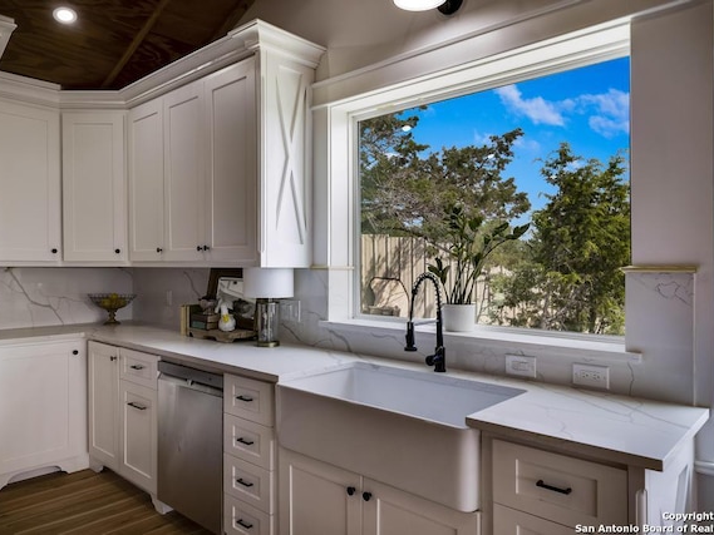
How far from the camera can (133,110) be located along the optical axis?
3.63 metres

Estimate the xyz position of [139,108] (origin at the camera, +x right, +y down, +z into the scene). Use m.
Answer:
(-1.40, -1.03, 3.57)

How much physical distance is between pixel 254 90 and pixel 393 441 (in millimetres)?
1839

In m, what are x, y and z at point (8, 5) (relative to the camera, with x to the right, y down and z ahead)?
(-2.03, -1.53, 3.21)

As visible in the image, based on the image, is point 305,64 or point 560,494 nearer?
point 560,494

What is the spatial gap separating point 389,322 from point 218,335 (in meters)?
0.97

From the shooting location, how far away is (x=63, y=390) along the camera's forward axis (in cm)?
339

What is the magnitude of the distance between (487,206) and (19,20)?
9.71 feet

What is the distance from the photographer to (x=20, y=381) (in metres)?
3.21

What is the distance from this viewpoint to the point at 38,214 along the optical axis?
353 centimetres

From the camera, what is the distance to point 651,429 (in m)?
1.56

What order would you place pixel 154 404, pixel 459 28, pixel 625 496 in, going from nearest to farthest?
pixel 625 496 → pixel 459 28 → pixel 154 404

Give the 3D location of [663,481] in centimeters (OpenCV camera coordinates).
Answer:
(79, 55, 146)

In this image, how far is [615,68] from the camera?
7.09ft

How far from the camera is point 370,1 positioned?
8.99 feet

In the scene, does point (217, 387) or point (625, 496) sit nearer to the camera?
point (625, 496)

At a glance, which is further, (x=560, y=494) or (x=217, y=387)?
(x=217, y=387)

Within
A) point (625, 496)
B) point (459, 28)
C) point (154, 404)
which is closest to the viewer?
point (625, 496)

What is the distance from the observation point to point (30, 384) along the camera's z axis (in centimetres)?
325

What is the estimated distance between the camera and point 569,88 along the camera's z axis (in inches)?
90.4

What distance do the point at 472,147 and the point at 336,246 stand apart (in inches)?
34.2

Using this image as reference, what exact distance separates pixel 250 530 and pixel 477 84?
2.20 metres

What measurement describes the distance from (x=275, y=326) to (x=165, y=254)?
3.13ft
